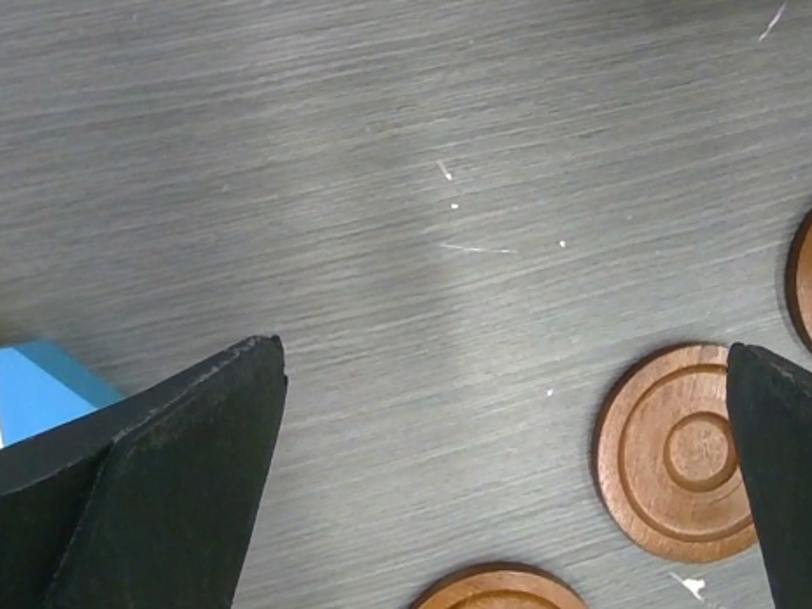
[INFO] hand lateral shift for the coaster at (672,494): 8.1 cm to the right
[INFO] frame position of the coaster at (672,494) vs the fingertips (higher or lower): lower
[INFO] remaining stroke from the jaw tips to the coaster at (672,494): 7.1 cm
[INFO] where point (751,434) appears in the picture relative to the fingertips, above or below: below
